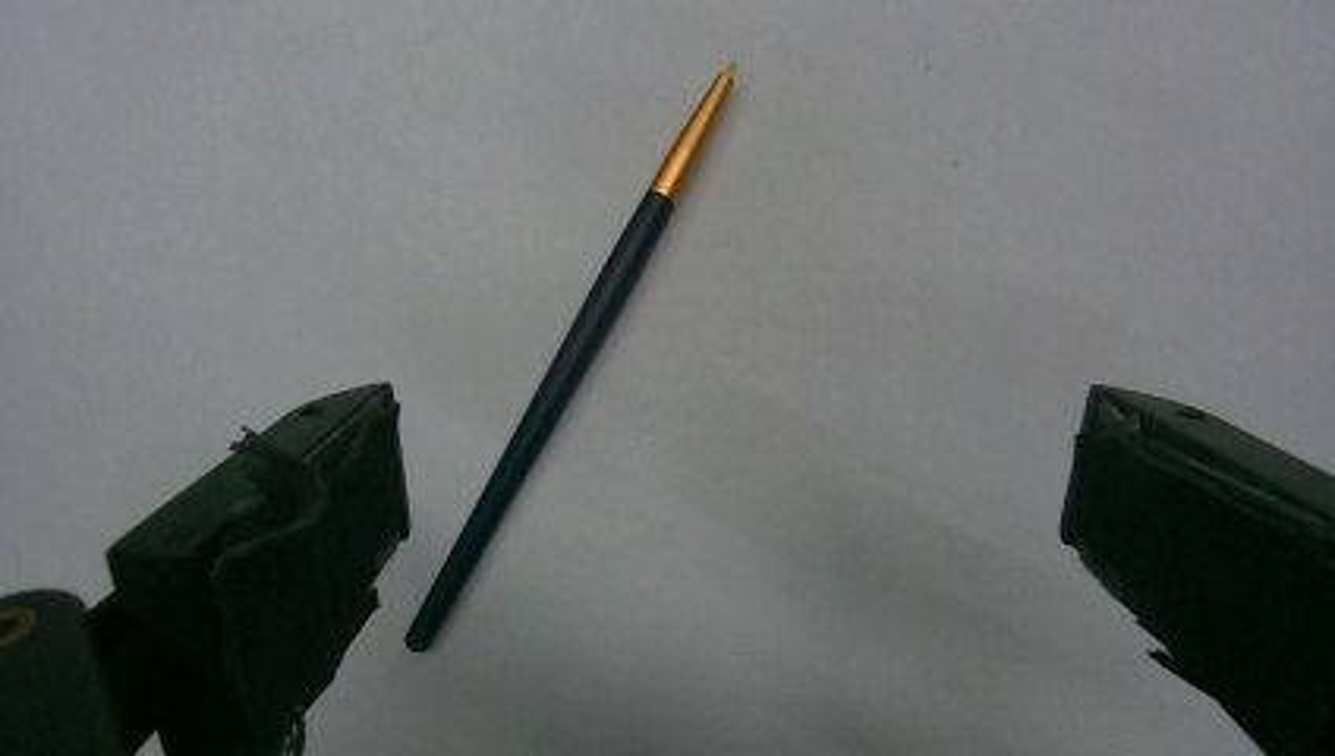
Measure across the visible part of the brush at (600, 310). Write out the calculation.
Physical span ≈ 14.8 cm
Edge pixels: (418, 649), (731, 67)
Span in the image = sqrt((731 - 418)^2 + (649 - 67)^2) = 661 px
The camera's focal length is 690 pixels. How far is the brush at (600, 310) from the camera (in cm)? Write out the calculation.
Depth = focal length * physical span / span in the image = 690 * 14.8 / 661 = 15.4 cm
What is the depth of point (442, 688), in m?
0.138
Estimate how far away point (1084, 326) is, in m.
0.144
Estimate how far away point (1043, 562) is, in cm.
13.2
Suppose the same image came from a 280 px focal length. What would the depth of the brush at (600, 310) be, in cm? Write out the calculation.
Depth = focal length * physical span / span in the image = 280 * 14.8 / 661 = 6.3 cm
